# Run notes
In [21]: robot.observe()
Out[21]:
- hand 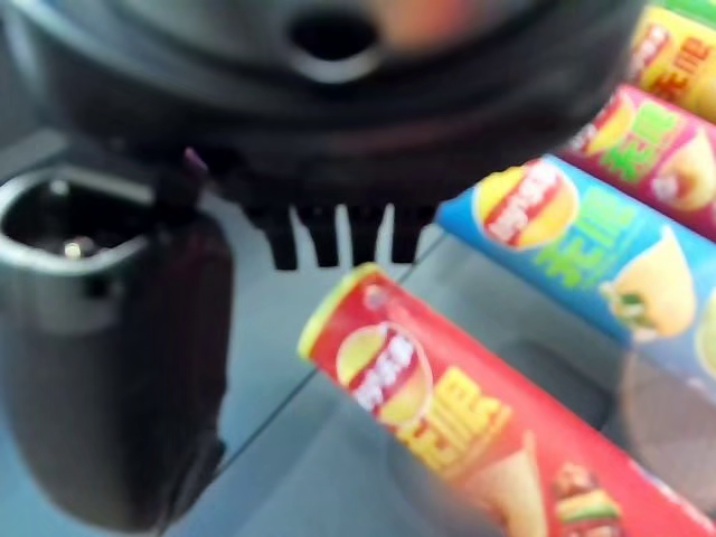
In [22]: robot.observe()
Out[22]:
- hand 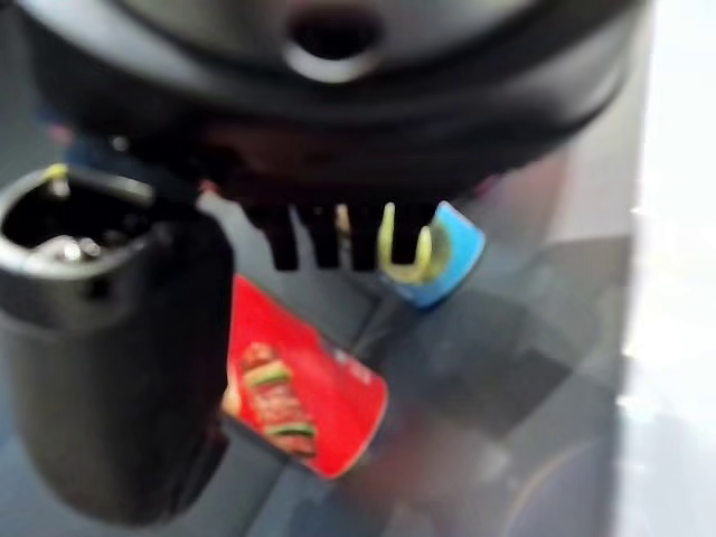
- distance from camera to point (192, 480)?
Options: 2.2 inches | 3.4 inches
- 3.4 inches
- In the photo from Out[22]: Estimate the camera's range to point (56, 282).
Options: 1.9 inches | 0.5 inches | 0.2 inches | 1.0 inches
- 1.9 inches
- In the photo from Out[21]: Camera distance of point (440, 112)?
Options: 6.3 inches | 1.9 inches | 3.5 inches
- 1.9 inches
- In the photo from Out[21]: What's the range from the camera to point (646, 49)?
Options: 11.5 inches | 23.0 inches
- 11.5 inches
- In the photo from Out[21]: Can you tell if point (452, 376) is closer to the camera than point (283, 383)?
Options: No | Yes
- Yes
